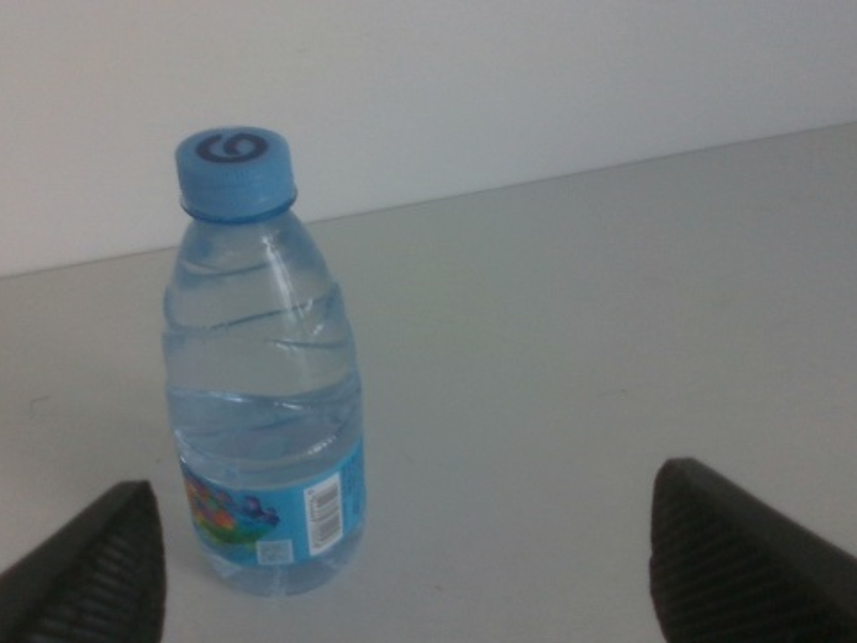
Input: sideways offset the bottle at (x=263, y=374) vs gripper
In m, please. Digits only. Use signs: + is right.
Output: -0.042
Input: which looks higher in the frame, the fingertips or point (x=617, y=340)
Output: point (x=617, y=340)
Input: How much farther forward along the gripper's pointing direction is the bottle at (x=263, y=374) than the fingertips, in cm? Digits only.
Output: 12.7
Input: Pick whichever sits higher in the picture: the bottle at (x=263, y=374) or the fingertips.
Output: the bottle at (x=263, y=374)
